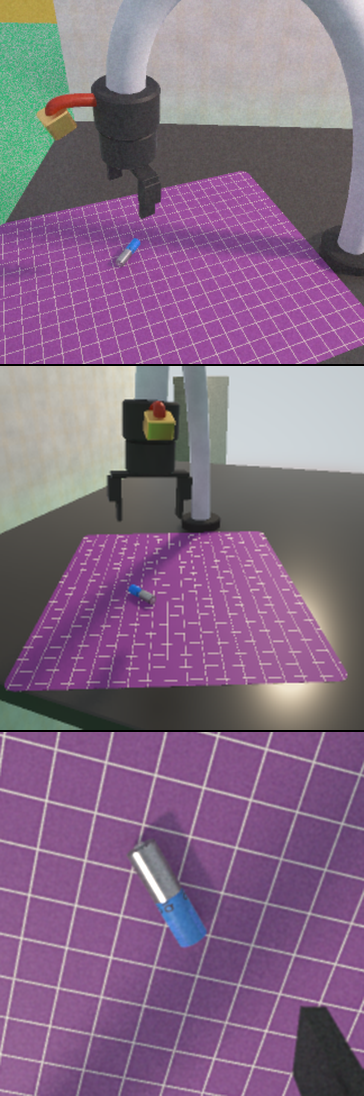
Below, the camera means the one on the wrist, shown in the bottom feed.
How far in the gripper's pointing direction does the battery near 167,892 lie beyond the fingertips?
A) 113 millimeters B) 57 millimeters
A
